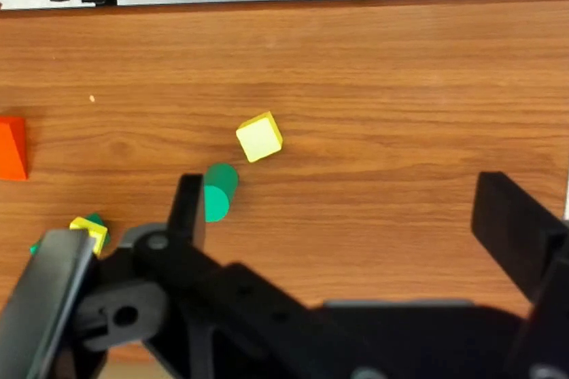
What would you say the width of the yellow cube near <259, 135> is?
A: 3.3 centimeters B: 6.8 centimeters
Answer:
A
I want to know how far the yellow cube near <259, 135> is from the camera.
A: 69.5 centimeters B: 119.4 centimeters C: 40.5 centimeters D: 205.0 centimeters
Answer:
C
